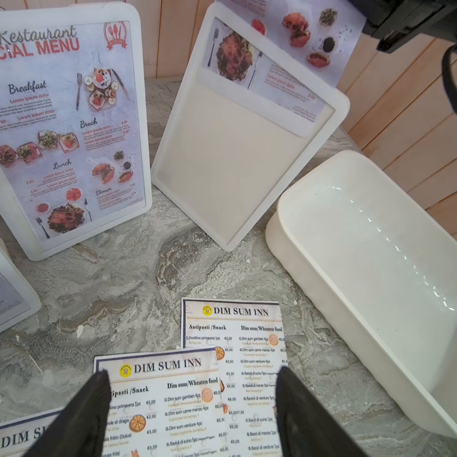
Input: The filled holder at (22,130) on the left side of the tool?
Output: Yes.
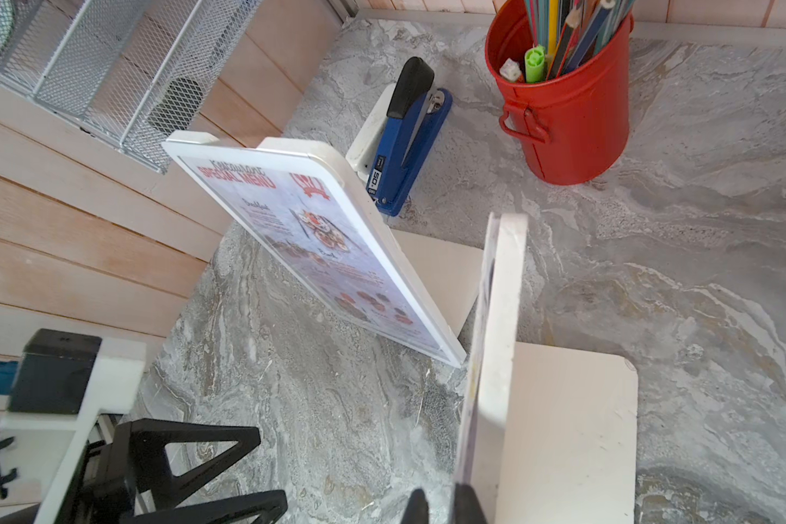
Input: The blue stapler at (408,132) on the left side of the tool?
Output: Yes.
